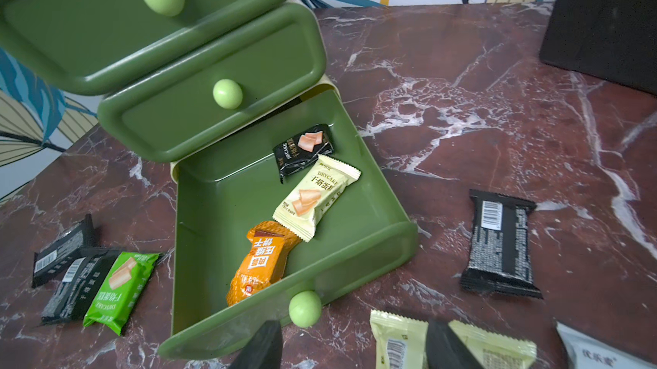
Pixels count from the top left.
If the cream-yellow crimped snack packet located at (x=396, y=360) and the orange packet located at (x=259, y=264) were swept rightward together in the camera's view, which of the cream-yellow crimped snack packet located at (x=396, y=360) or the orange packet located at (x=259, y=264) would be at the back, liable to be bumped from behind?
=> the orange packet
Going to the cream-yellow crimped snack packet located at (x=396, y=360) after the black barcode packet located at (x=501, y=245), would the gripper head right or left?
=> left
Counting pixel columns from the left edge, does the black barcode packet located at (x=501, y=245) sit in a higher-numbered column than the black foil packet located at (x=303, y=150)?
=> yes
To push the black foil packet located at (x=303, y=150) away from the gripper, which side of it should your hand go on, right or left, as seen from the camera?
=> right
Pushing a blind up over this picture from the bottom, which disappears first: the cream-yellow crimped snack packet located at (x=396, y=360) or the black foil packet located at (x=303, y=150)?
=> the cream-yellow crimped snack packet
